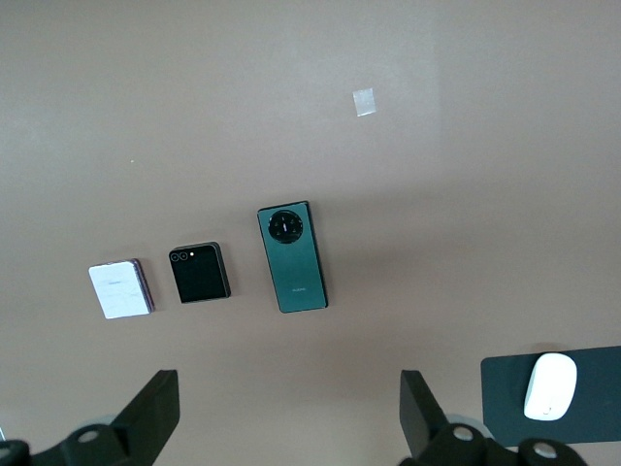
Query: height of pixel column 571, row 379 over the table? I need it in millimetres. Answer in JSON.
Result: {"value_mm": 16}
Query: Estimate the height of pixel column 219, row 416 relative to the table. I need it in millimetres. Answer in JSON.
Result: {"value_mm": 0}
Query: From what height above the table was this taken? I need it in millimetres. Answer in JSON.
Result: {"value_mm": 502}
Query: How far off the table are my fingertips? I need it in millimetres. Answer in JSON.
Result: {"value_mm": 362}
